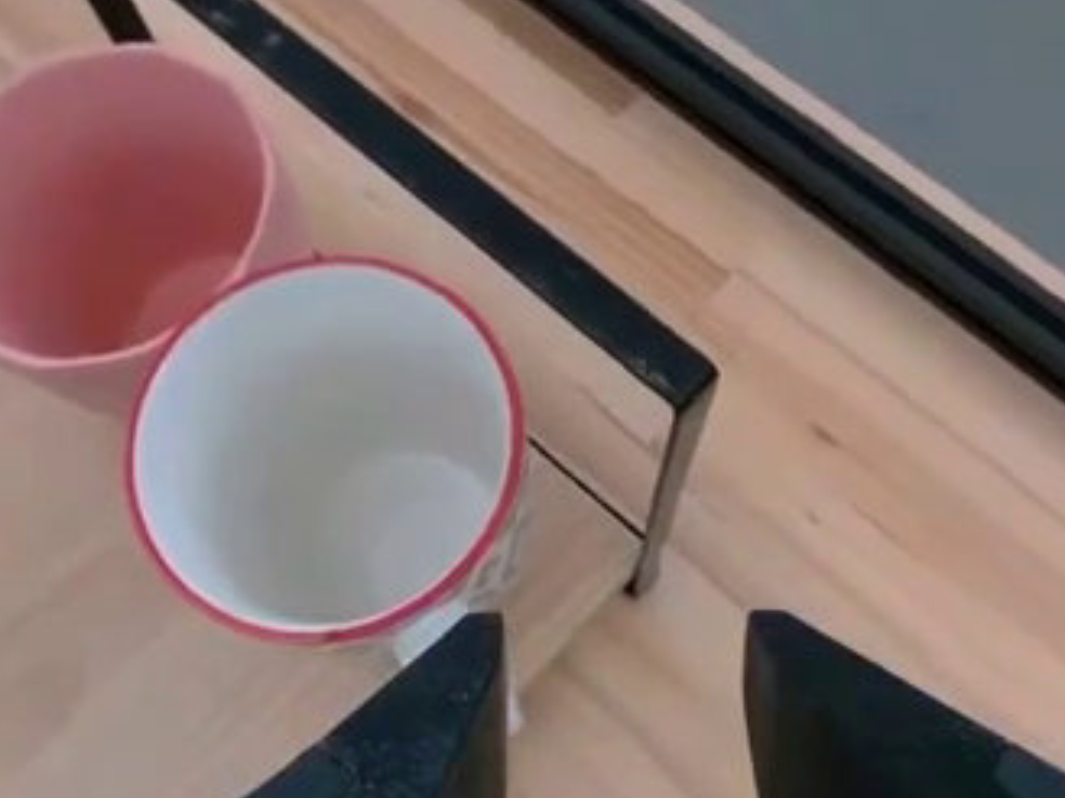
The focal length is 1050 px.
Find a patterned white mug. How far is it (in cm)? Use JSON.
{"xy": [326, 436], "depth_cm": 25.9}
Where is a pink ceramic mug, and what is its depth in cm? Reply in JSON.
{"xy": [108, 202], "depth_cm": 28.7}
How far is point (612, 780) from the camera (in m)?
0.342
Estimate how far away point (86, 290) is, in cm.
28.8
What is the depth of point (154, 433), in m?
0.228
